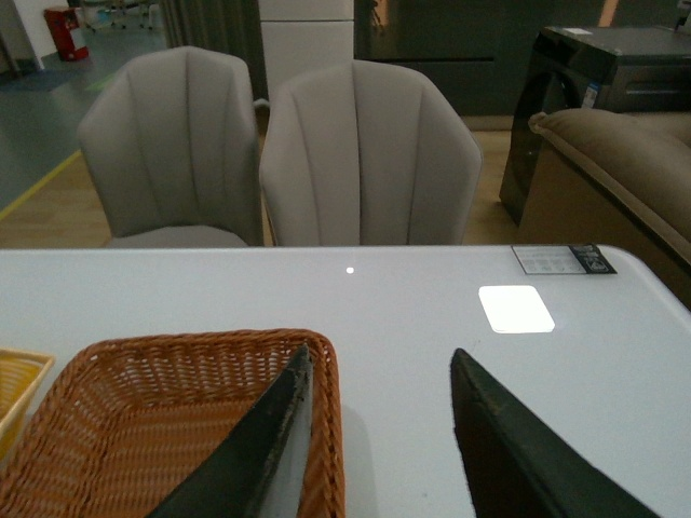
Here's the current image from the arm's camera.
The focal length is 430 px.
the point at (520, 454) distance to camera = 6.6 centimetres
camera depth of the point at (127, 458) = 37.6 centimetres
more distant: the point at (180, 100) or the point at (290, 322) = the point at (180, 100)
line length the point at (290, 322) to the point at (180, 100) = 79.0 centimetres
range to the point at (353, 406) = 43.7 centimetres
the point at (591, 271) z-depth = 65.1 centimetres
